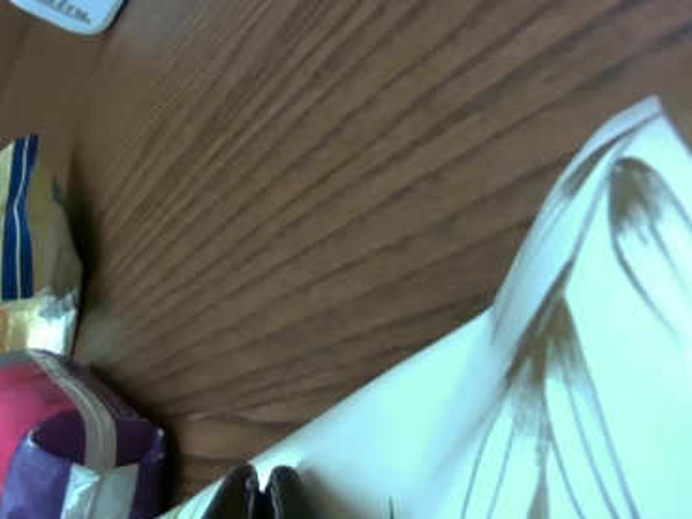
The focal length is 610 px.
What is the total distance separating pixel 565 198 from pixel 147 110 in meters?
0.211

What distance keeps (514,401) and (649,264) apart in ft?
0.084

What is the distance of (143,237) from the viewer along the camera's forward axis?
24.4cm

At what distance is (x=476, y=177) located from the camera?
12.0cm

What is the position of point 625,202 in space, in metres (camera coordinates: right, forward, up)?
(0.037, 0.088, 0.008)

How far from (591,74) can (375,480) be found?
0.080 metres

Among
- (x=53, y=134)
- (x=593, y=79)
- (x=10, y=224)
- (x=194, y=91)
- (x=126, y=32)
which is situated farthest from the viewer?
(x=53, y=134)

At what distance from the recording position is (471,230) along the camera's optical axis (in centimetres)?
11.9

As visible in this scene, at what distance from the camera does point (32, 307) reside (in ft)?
0.897

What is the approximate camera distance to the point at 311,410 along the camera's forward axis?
147mm

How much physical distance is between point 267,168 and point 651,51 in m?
0.104

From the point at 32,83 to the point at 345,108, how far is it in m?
0.429

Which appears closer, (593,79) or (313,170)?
(593,79)

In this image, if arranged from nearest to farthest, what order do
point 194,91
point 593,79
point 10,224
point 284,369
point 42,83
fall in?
point 593,79 < point 284,369 < point 194,91 < point 10,224 < point 42,83

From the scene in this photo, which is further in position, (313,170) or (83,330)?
(83,330)

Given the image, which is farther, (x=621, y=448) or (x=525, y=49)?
(x=525, y=49)

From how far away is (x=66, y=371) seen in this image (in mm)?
229

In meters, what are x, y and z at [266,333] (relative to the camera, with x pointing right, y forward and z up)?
(-0.022, 0.165, -0.020)

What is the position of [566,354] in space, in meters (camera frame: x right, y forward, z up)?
(0.030, 0.087, -0.013)

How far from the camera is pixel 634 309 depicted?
0.274 feet

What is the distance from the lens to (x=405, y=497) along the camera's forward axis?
0.110m

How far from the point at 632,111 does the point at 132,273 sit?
201mm

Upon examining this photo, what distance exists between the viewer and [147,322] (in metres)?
0.228
